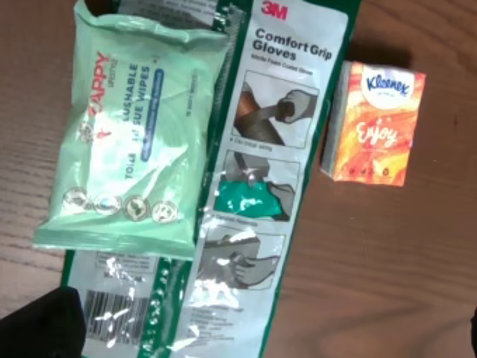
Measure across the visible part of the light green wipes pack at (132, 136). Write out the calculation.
Physical span ≈ 12.4 cm
Edges: (113, 250), (153, 22)
Span in pixels = sqrt((153 - 113)^2 + (250 - 22)^2) = 231 px
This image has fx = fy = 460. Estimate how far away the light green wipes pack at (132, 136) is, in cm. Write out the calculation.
Distance from the camera = focal length * physical span / span in pixels = 460 * 12.4 / 231 = 24.7 cm
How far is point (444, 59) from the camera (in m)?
0.313
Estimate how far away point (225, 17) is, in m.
0.251
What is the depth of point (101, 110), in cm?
22.4
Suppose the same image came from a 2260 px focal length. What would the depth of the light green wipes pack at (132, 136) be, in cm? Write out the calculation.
Distance from the camera = focal length * physical span / span in pixels = 2260 * 12.4 / 231 = 121.3 cm
